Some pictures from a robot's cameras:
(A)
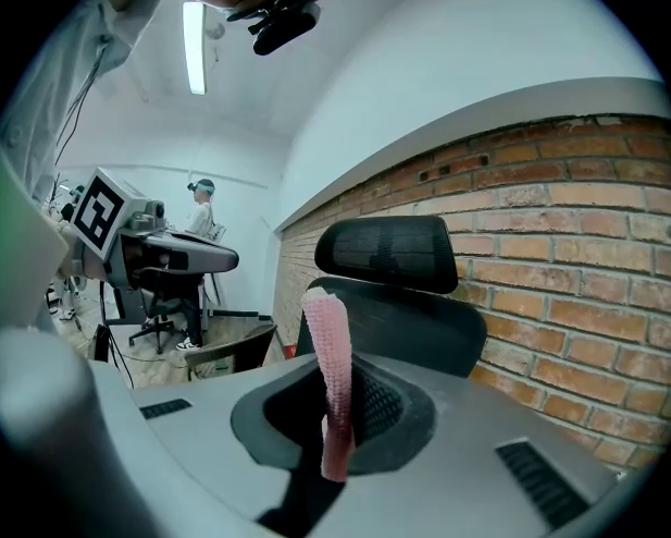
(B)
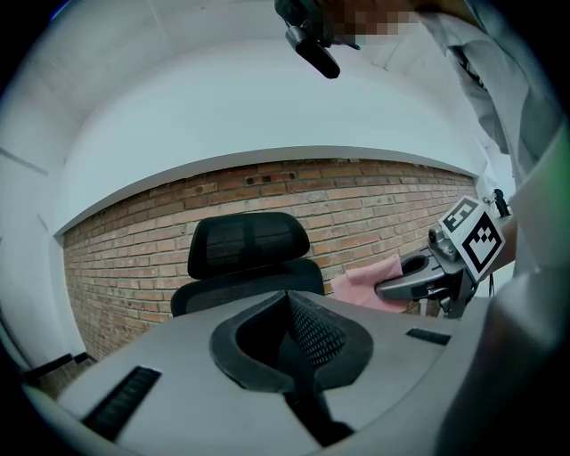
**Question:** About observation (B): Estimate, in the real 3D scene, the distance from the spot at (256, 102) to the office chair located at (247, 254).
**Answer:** About 0.71 m.

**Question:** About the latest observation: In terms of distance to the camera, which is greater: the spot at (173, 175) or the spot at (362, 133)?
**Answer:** The spot at (362, 133).

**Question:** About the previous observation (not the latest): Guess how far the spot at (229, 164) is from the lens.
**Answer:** About 2.15 m.

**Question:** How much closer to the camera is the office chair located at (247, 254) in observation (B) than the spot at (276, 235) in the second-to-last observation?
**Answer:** 2.17 m.

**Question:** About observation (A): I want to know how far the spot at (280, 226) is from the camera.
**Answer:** About 2.08 m.

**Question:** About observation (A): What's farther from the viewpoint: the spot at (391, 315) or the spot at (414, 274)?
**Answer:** The spot at (391, 315).

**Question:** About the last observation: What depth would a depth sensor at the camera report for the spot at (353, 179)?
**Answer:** About 0.70 m.

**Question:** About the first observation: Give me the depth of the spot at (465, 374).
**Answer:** About 0.28 m.

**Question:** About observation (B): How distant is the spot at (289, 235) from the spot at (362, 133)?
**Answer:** About 0.67 m.

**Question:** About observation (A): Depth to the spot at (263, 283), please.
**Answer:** About 2.55 m.

